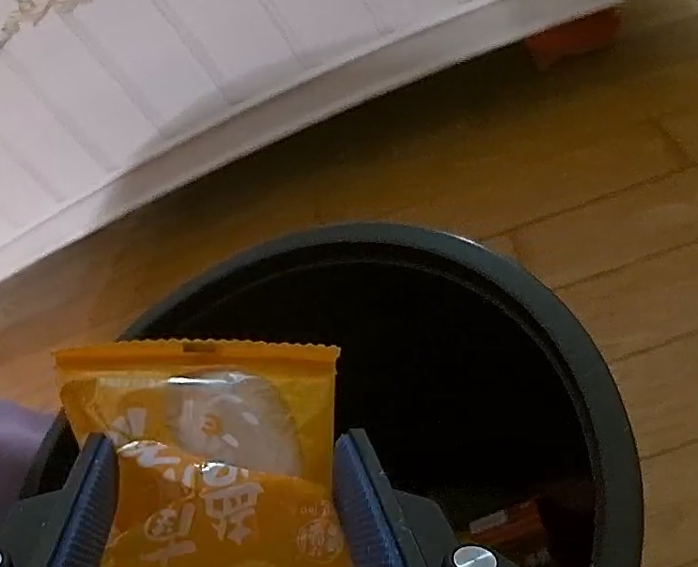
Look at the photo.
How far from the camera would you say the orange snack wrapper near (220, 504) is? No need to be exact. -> 11cm
